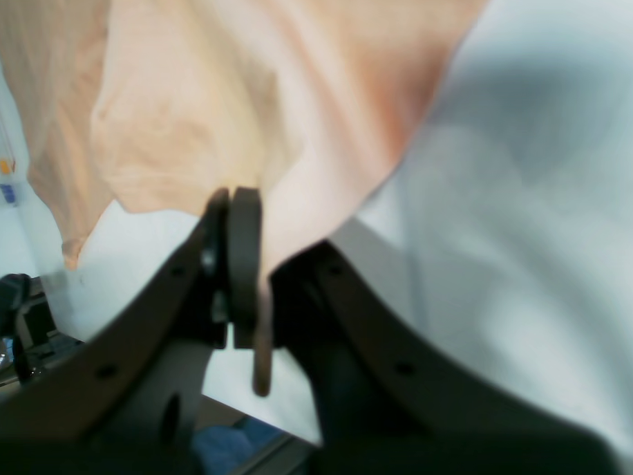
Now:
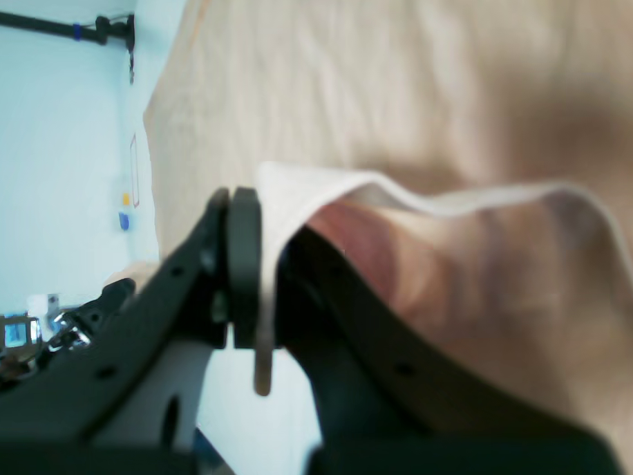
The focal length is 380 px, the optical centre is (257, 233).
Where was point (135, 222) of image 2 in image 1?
[20, 193]
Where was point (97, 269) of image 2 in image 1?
out of view
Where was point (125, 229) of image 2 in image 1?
[11, 202]
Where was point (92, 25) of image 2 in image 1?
out of view
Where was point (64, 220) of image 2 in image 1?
out of view
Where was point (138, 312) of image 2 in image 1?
on the gripper
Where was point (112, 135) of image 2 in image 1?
out of view
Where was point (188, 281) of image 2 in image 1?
on the gripper
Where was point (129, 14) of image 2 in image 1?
out of view
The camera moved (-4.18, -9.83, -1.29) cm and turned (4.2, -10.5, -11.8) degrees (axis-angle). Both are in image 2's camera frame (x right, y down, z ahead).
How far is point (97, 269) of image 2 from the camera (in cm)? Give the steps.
Match in image 1: out of view, so can't triangulate
Depth: about 98.3 cm
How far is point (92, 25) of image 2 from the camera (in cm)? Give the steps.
Match in image 1: out of view, so can't triangulate
Depth: about 81.6 cm
